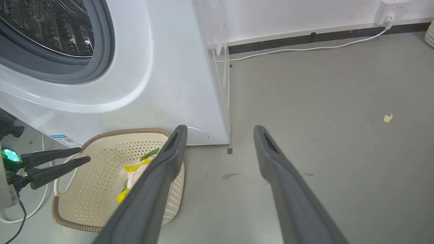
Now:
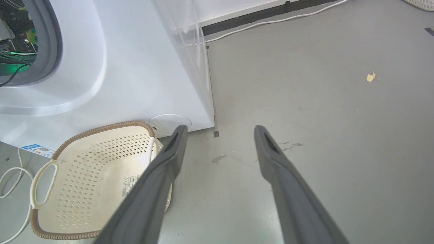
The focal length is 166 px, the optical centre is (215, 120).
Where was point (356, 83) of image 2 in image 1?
[373, 122]
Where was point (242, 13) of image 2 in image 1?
[268, 38]
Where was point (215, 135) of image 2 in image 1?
[229, 152]
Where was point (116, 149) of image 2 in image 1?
[135, 150]
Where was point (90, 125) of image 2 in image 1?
[117, 126]
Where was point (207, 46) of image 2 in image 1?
[230, 65]
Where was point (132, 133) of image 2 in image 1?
[153, 139]
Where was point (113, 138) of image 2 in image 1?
[135, 141]
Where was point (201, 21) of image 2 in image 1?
[229, 41]
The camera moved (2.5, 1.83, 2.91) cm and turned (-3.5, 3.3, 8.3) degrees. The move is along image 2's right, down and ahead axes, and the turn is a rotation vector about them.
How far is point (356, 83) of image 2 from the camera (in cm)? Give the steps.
In image 1: (373, 122)
Lens distortion: too large to triangulate
Estimated depth ≈ 49.4 cm
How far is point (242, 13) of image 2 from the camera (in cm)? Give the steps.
In image 1: (268, 38)
Lens distortion: small
Without the rotation = (268, 38) rotated by (3.5, -3.3, -8.3) degrees = (246, 20)
Disparity in y = 20 − 13 = 7 px, too small to triangulate
Estimated depth ≈ 73.6 cm
